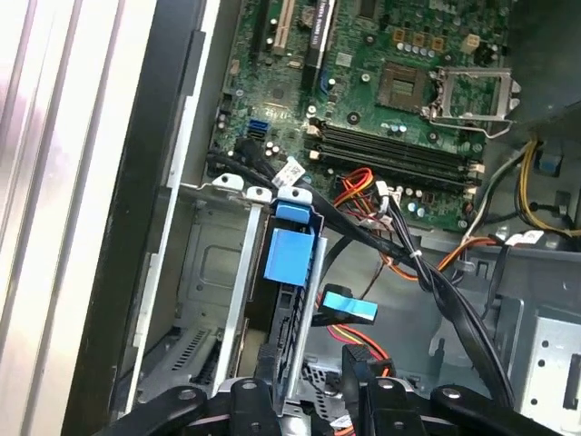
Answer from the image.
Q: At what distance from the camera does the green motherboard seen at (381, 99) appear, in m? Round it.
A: approximately 0.33 m
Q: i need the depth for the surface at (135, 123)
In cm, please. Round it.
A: approximately 16 cm
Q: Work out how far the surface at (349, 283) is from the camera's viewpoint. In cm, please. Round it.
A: approximately 34 cm
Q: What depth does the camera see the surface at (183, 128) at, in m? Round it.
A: approximately 0.17 m
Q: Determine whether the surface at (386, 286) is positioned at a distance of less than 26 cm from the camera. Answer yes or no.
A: no
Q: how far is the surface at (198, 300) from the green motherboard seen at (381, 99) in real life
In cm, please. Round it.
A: approximately 25 cm
